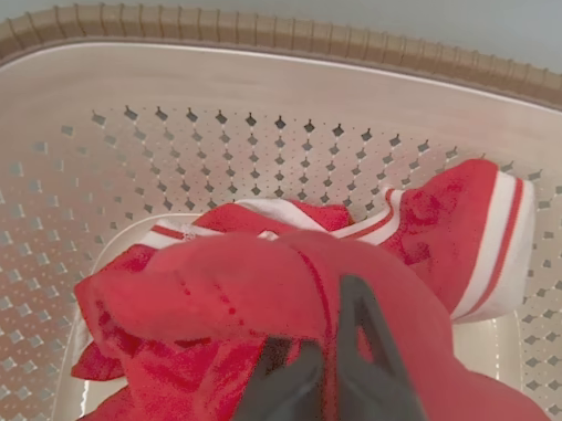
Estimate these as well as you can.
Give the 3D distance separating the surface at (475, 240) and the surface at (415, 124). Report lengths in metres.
0.053 metres

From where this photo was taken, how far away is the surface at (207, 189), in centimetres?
29.3 centimetres

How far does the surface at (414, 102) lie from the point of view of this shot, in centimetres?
21.0 centimetres

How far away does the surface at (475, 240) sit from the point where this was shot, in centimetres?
20.8 centimetres

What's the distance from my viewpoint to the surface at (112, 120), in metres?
0.244 metres

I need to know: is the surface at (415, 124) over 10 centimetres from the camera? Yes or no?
yes

